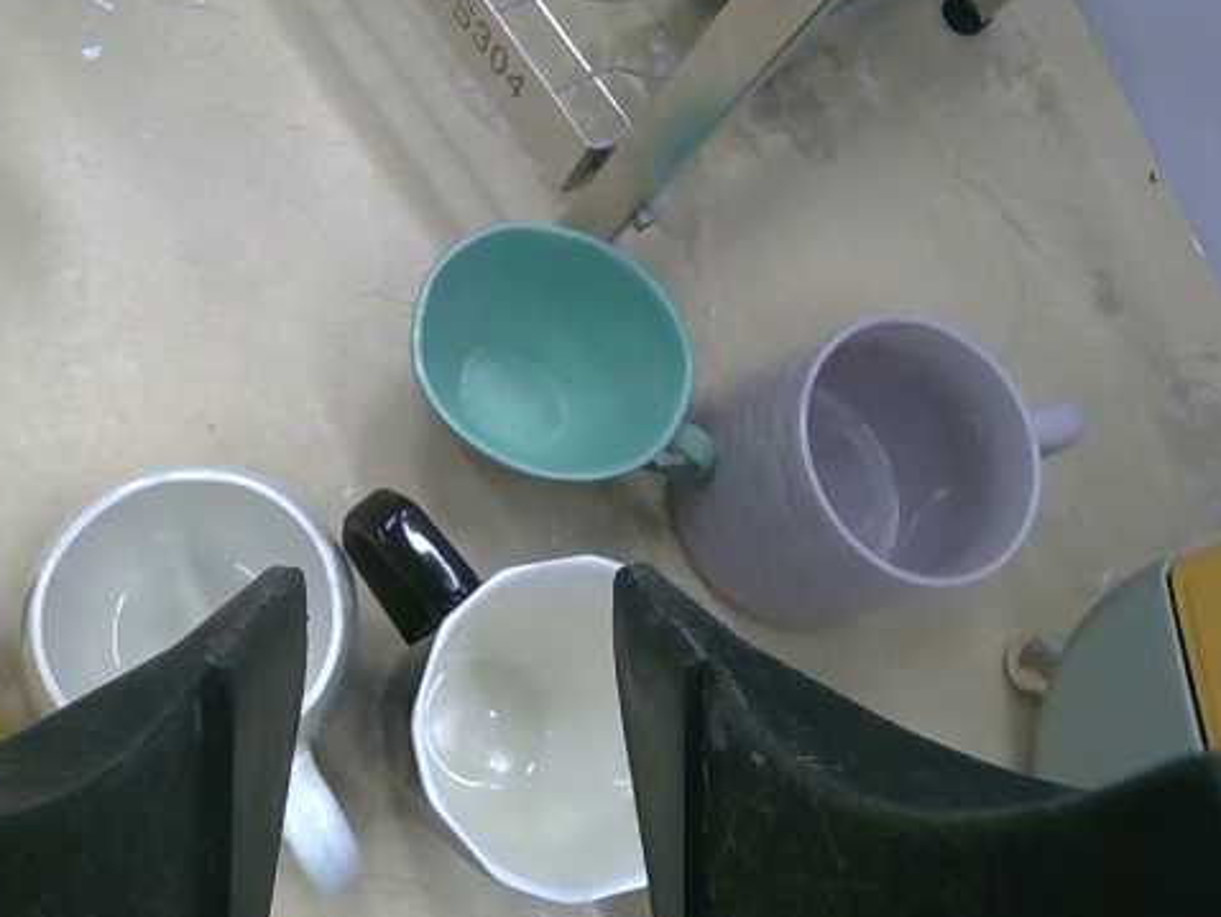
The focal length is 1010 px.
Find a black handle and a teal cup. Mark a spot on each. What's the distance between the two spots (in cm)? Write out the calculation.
Black handle: at (407, 560), depth ≈ 25.8 cm
Teal cup: at (555, 351), depth ≈ 37.4 cm
Gap in the image plane ≈ 8.4 cm
Depth gap = 37.4 - 25.8 = 11.6 cm
Straight-line distance = sqrt(gap in the image plane^2 + depth gap^2) = sqrt(8.4^2 + 11.6^2) = 14.3 cm
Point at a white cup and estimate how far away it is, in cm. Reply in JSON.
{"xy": [146, 565], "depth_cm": 31.2}
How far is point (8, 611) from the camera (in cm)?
32.5
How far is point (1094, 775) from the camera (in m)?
0.345
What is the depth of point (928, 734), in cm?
39.3
